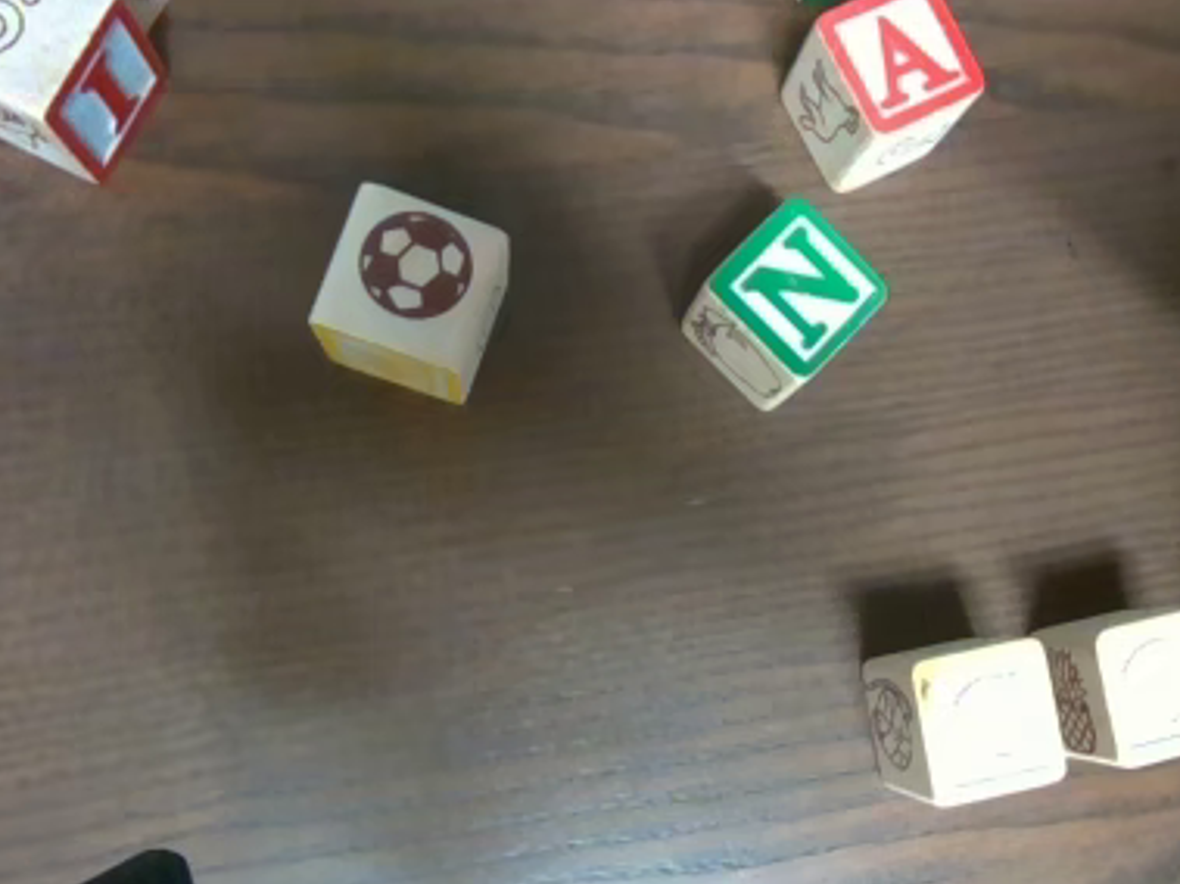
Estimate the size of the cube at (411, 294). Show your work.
True span ≈ 3.6 cm
Edge pixels: (381, 379), (442, 209)
Span in the image = √((442 - 381)² + (379 - 209)²) = 181 px
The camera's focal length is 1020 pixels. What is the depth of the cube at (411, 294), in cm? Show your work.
Distance = focal length · true span / span in the image = 1020 · 3.6 / 181 = 20.3 cm
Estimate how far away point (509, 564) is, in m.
0.22
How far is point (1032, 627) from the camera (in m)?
0.24
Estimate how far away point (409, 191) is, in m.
0.23
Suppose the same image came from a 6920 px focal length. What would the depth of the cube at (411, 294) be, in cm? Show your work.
Distance = focal length · true span / span in the image = 6920 · 3.6 / 181 = 137.6 cm
